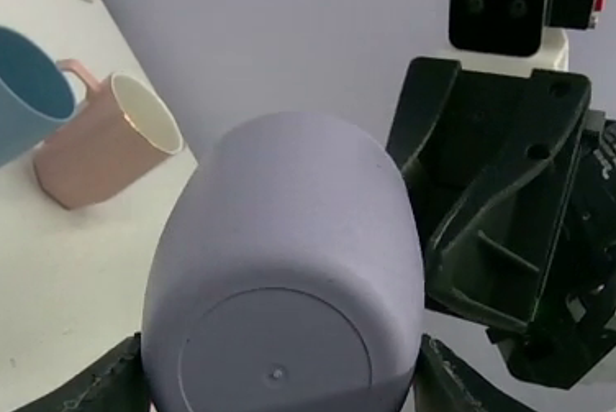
the pink mug lateral displacement:
14.3 centimetres to the left
measured fingertip distance to the dark blue cup:
34.9 centimetres
distance from camera to the pink mug:
51.7 centimetres
